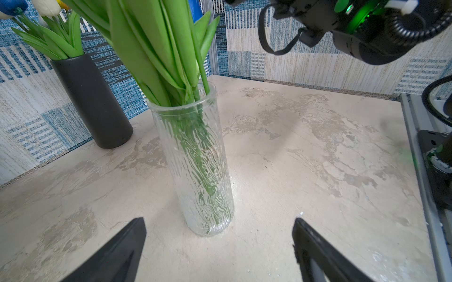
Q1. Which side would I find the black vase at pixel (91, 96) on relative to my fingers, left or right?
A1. left

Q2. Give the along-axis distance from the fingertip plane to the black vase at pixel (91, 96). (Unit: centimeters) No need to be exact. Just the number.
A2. 30

